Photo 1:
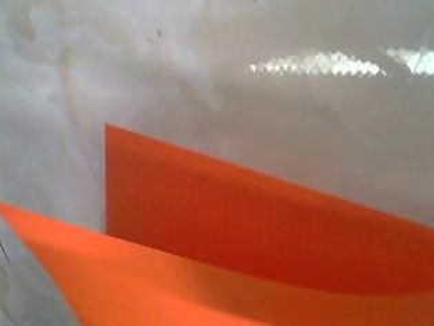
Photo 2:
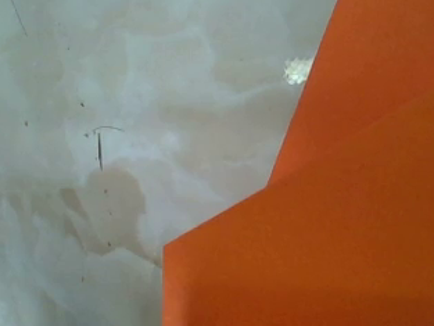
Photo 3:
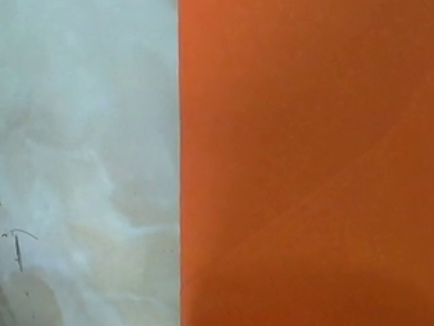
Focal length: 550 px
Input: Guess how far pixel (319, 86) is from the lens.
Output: about 0.067 m
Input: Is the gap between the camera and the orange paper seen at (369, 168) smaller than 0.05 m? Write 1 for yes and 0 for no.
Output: 0
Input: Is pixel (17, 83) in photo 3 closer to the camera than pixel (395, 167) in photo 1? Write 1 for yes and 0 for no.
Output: 0
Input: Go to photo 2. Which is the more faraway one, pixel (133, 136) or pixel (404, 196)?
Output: pixel (133, 136)
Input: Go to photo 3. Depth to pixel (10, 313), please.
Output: about 0.150 m
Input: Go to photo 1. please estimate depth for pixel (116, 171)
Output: about 0.142 m
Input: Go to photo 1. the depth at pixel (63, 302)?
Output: about 0.175 m
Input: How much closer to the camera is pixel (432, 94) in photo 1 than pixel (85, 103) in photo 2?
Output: 0.060 m
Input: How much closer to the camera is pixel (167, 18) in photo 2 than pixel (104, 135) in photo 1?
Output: 0.021 m
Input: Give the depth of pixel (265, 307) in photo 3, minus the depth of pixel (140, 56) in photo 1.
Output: -0.047 m
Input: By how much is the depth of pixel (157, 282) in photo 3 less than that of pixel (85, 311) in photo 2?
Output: 0.071 m
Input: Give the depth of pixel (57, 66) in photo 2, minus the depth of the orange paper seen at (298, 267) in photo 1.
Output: 0.042 m
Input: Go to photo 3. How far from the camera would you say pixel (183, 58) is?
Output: about 0.081 m
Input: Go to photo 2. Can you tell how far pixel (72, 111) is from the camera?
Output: about 0.152 m
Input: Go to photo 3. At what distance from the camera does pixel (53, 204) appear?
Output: about 0.119 m
